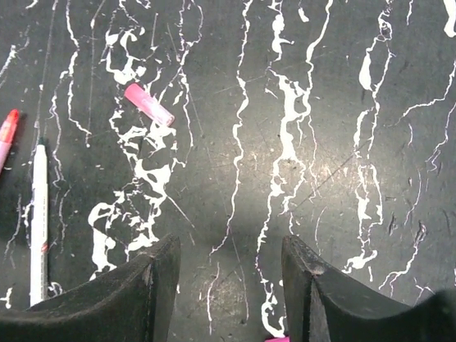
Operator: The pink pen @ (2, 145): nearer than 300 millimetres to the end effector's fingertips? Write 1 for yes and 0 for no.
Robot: 1
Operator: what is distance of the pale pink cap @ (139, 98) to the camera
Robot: About 260 millimetres
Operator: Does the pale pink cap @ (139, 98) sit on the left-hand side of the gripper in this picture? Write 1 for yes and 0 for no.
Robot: 1
